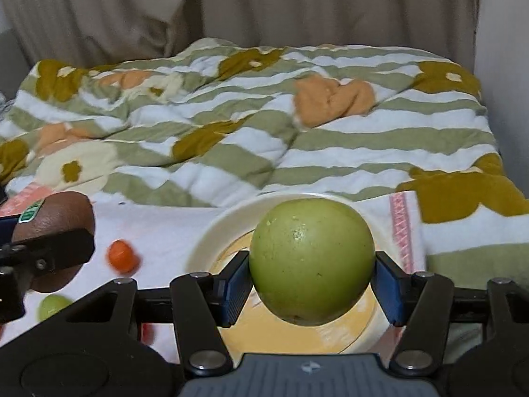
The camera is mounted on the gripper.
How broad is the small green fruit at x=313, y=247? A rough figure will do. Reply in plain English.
The width of the small green fruit at x=313, y=247 is 0.05m.

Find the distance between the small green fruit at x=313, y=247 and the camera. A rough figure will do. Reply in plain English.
The depth of the small green fruit at x=313, y=247 is 0.12m.

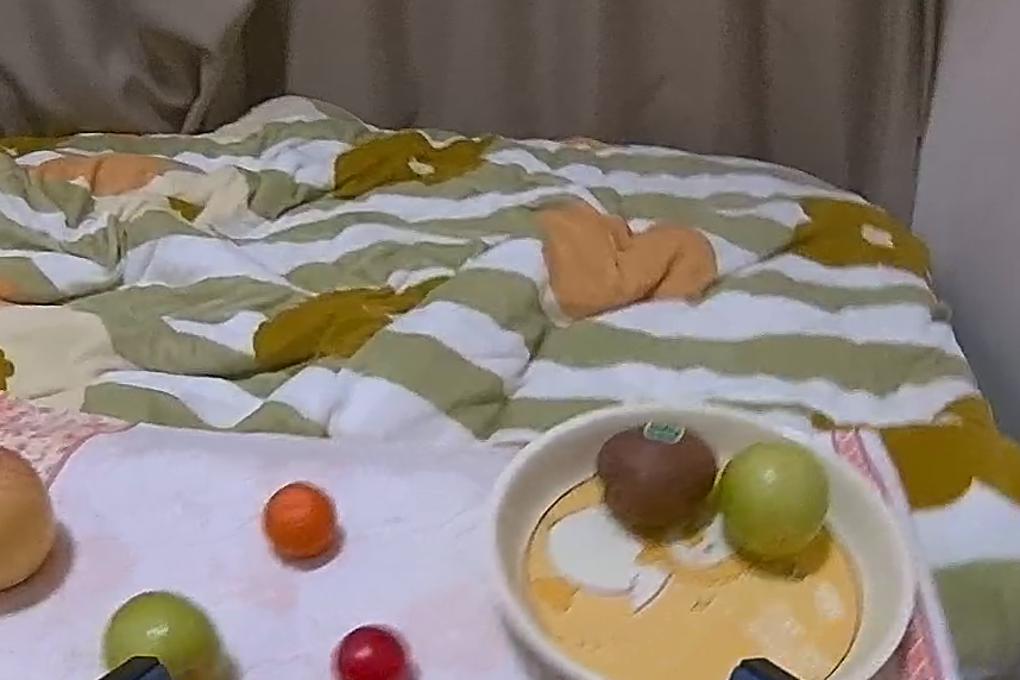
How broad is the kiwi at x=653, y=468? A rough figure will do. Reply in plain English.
The width of the kiwi at x=653, y=468 is 0.06m.

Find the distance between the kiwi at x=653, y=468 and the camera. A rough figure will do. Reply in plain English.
The depth of the kiwi at x=653, y=468 is 0.41m.

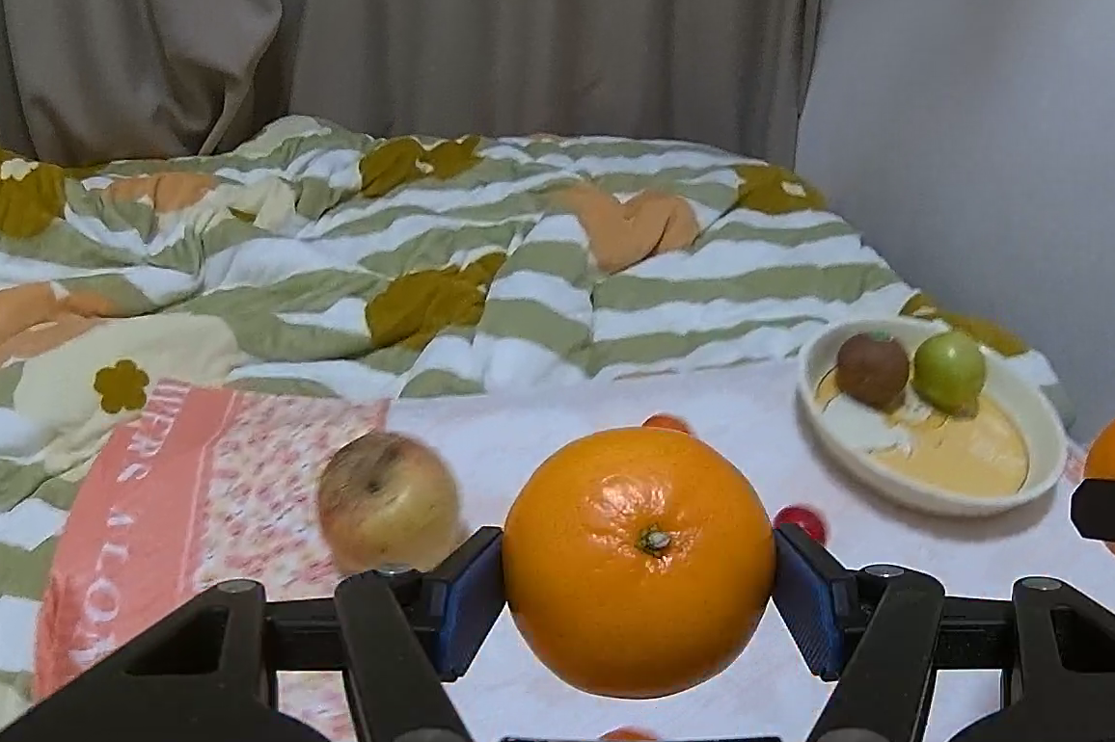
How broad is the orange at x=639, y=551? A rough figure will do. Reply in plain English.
The width of the orange at x=639, y=551 is 0.05m.

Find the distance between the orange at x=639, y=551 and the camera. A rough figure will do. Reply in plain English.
The depth of the orange at x=639, y=551 is 0.12m.

